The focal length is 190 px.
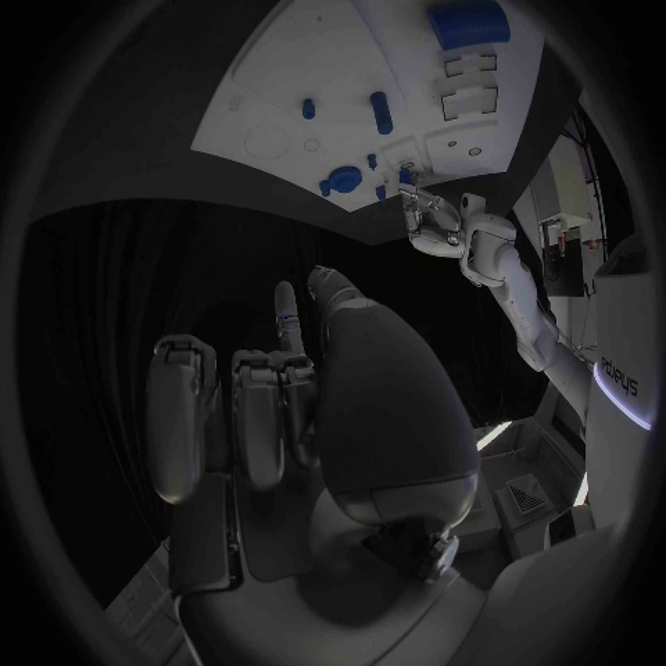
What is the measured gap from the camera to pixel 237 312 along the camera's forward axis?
30.76 inches

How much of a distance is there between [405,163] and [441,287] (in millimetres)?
930

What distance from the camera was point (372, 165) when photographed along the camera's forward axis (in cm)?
24.8

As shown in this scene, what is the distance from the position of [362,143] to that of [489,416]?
4.958ft

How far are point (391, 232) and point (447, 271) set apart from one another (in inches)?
22.00

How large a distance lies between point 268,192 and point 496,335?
1378 millimetres

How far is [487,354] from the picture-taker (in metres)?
0.950

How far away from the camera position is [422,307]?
1.019 meters

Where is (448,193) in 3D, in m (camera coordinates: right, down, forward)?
(0.296, -0.274, 0.354)

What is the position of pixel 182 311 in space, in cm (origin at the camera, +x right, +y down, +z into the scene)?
(-62.8, -7.2, 65.3)

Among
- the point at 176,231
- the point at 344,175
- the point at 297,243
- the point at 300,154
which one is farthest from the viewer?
the point at 297,243

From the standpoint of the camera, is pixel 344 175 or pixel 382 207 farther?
pixel 382 207

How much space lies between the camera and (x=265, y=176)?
0.267 m

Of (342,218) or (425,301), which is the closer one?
(342,218)

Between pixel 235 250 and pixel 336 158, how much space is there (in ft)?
2.109

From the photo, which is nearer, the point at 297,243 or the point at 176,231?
the point at 176,231

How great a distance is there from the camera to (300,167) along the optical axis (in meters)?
0.259

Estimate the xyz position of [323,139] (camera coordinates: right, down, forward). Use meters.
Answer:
(-0.007, -0.213, 0.204)

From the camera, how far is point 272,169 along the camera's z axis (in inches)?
9.89

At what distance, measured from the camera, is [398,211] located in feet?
1.585

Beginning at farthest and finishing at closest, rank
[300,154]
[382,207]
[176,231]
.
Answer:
[176,231]
[382,207]
[300,154]

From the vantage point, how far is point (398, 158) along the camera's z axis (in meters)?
0.239

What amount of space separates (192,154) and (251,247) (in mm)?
628
